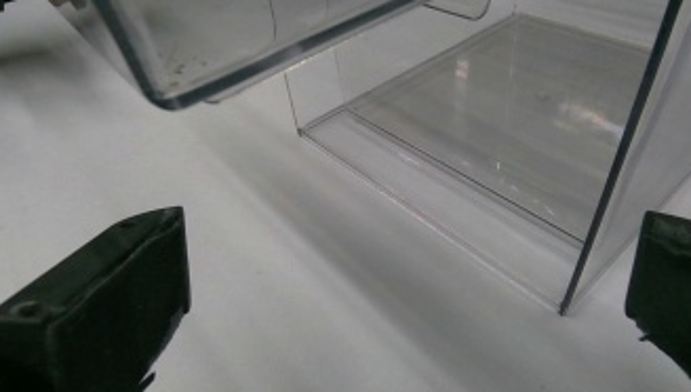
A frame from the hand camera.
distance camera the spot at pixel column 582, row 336 ~145 mm
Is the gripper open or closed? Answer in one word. Open
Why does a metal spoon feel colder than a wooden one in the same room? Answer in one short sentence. Metal conducts heat away from your hand faster than wood does.
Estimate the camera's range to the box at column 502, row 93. ~245 mm
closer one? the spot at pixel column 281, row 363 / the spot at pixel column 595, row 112 The spot at pixel column 281, row 363
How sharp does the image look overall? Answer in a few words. Slightly soft and grainy.
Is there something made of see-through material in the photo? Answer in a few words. Yes, there is.
